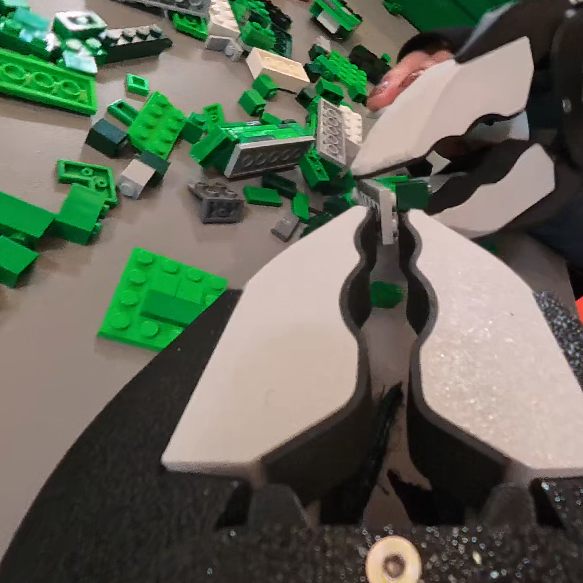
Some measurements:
Between point 79,408 and point 45,575, the one lying at greater depth is point 79,408.
Taking depth into account, point 162,535 and point 556,265 are 376 millimeters apart.
From point 79,408 to point 103,381 it is 9 millimeters.
Of the pair point 103,381 and point 162,535, the one farther out is point 103,381.
The z-distance from the camera to point 556,265 is 350 millimeters.
Seen from the camera, point 84,472 lies at a depth of 72 millimeters.
